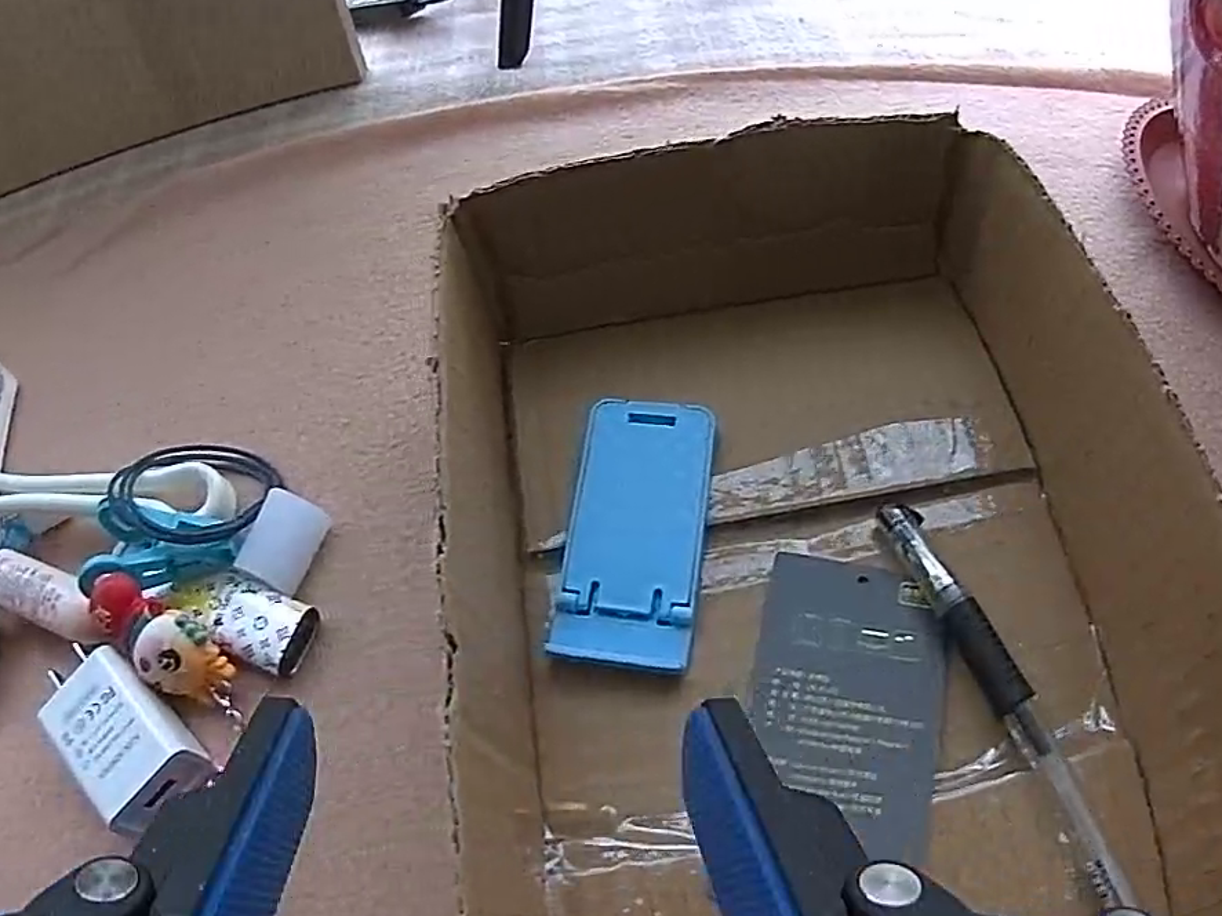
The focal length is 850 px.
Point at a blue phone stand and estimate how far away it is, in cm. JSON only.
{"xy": [630, 549], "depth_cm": 22.2}
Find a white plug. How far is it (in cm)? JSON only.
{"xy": [120, 742], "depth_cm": 21.6}
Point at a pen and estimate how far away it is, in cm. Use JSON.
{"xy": [1003, 673], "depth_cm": 17.8}
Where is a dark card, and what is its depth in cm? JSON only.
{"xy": [851, 701], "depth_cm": 19.4}
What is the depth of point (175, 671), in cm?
22.8
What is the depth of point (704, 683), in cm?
20.8
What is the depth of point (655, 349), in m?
0.263
